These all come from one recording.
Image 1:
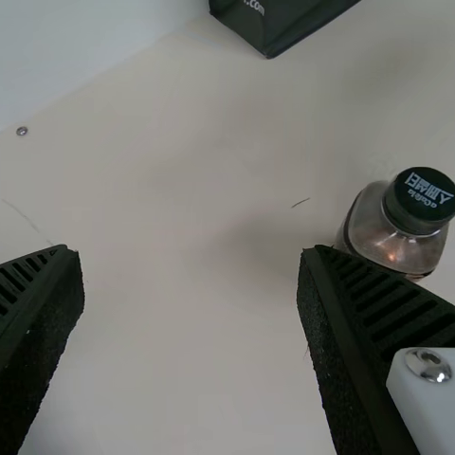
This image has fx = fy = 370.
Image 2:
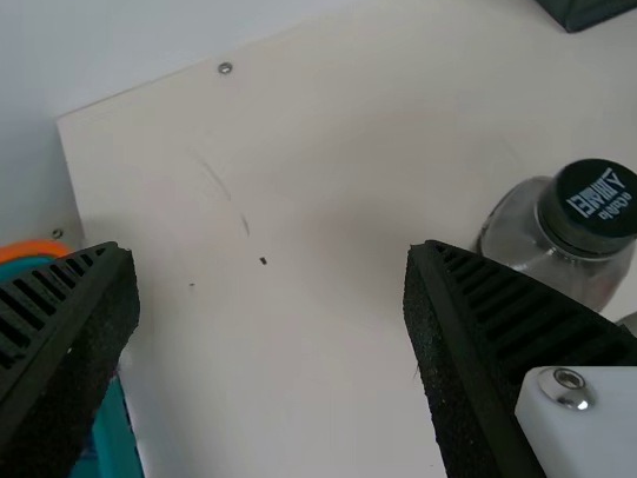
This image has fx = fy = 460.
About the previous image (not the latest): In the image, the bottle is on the right.
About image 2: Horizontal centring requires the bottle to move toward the left.
